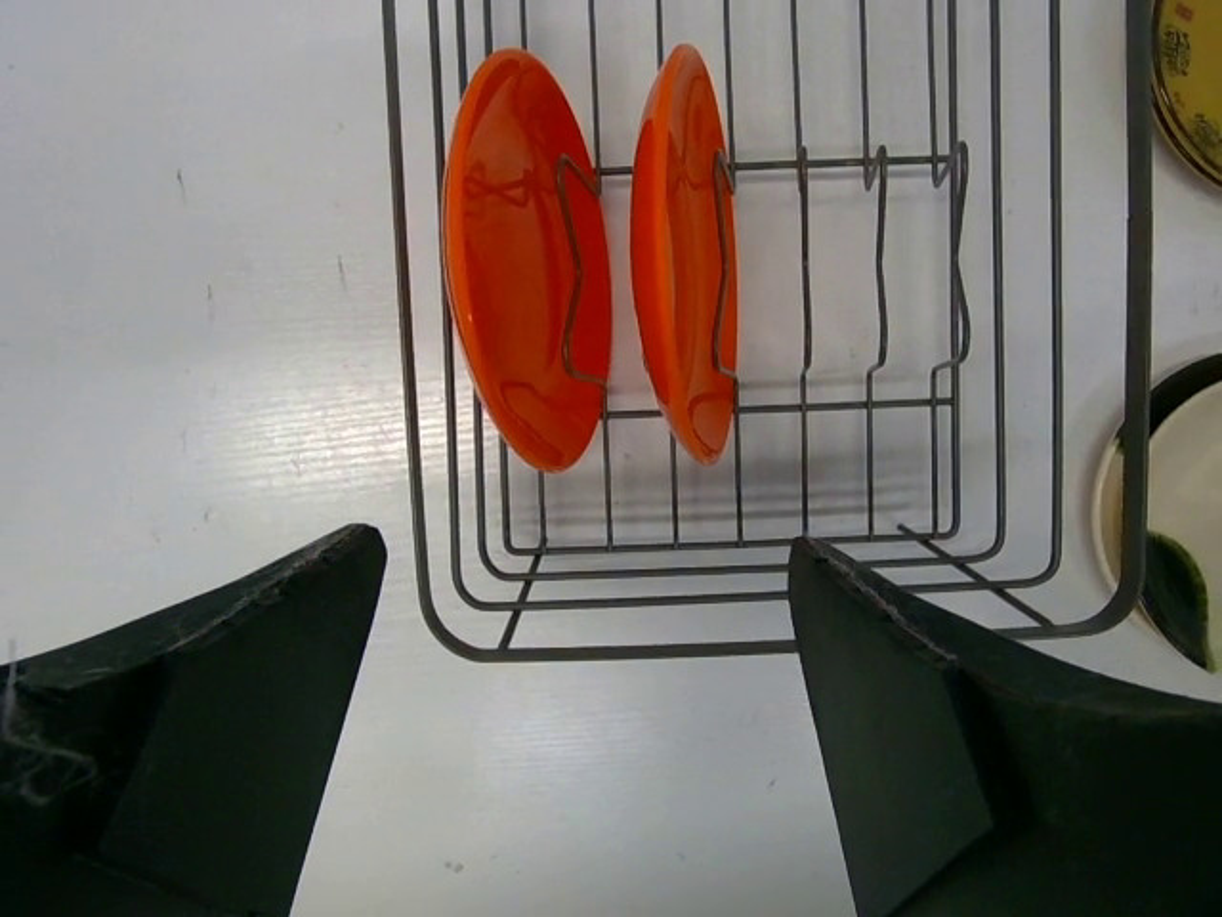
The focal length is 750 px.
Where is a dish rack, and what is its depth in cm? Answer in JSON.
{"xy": [875, 447], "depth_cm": 36.5}
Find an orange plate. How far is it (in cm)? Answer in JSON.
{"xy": [510, 258], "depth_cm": 24.1}
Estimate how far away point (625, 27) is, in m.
0.351
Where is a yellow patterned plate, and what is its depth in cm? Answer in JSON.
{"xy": [1180, 58], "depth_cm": 34.7}
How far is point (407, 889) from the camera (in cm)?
37.4
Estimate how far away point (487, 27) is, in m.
0.349
